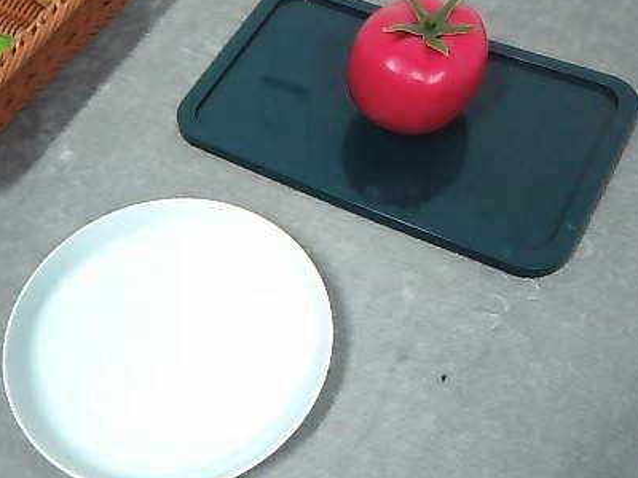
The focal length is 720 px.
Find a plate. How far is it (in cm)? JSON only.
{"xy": [169, 346], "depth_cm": 41.3}
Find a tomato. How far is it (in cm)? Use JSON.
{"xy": [418, 62], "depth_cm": 41.3}
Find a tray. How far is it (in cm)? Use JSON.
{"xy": [530, 147], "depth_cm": 45.2}
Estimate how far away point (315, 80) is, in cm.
49.8
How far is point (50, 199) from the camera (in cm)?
47.6
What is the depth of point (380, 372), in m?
0.398
